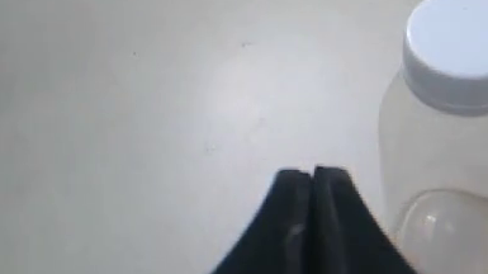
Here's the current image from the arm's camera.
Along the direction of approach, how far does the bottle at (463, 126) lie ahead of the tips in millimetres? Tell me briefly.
Approximately 76 mm.

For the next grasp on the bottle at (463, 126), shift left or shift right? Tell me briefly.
Right, I think.

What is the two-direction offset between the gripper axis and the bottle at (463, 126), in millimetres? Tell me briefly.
You'd move 48 mm to the right and 22 mm down.

